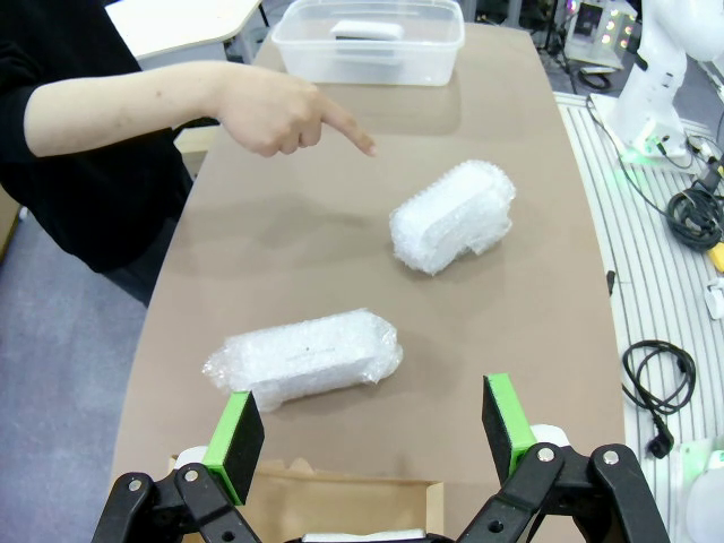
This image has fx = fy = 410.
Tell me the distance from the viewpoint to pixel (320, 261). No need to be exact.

51 cm

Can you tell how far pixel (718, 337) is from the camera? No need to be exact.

56 cm

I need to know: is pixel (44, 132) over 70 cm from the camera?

no

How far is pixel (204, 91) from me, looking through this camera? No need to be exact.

34 cm

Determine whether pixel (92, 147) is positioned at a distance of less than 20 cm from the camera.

no

